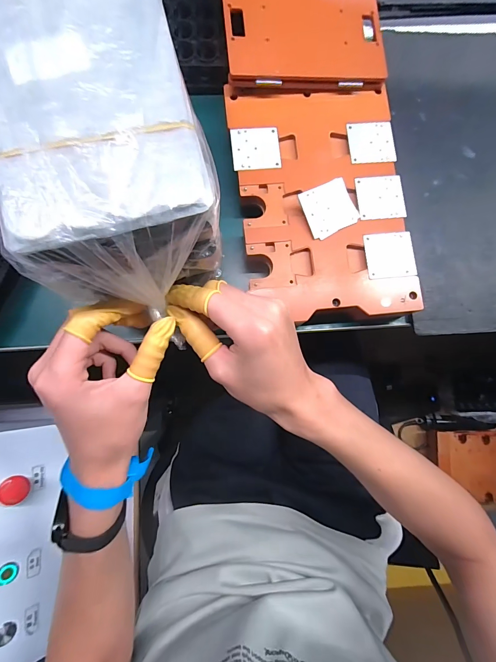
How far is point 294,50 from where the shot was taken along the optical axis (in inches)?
12.15

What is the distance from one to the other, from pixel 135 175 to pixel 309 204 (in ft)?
0.62

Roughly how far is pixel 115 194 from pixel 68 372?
0.12m

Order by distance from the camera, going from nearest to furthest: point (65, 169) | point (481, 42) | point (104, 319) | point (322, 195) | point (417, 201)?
point (65, 169), point (104, 319), point (322, 195), point (417, 201), point (481, 42)

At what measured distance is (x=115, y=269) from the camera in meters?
0.18

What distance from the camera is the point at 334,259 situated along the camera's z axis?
12.01 inches

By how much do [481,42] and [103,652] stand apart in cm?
76.8

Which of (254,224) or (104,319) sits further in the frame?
(254,224)

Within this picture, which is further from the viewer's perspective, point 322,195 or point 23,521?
point 23,521

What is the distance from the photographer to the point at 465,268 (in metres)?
0.34

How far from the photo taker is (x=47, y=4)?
160mm

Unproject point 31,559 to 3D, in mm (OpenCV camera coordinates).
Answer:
(-249, 263, 364)

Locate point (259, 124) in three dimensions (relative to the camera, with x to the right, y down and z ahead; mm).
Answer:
(12, -209, 319)

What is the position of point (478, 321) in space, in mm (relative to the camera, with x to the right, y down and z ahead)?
(245, -10, 335)

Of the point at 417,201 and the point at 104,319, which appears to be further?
the point at 417,201

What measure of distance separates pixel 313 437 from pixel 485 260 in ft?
0.92

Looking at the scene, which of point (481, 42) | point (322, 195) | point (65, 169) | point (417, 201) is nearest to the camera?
point (65, 169)

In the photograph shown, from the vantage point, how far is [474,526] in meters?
0.28

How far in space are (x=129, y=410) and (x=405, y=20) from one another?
0.53 meters

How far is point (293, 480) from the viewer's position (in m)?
0.44

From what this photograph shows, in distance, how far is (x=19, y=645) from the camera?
1.127ft

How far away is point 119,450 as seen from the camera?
0.742 feet

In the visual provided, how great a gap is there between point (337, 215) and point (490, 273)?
0.626 feet
